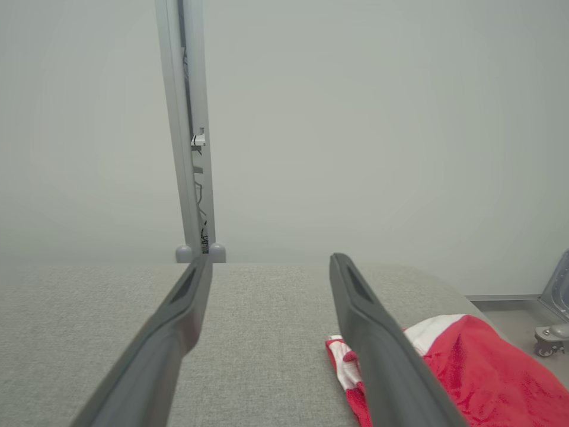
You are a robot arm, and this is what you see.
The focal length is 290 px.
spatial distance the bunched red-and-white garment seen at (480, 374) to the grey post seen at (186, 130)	578 millimeters.
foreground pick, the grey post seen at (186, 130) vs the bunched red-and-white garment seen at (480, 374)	The bunched red-and-white garment.
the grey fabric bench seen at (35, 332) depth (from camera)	239 millimeters.
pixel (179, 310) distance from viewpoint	74 millimeters.
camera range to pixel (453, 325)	234 millimeters.
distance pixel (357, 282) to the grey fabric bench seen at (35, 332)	305 millimeters.
